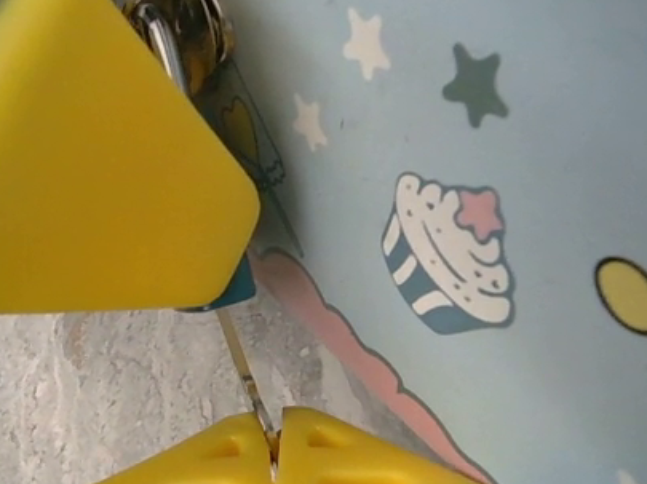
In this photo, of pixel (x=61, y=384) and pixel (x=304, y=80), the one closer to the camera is pixel (x=304, y=80).
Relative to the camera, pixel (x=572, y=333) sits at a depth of 6 cm.
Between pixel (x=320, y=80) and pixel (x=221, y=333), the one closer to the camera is pixel (x=320, y=80).
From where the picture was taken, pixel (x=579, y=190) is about 6 cm away.
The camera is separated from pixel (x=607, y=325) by 6 cm.
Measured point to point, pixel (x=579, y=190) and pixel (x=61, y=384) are 17 cm apart.
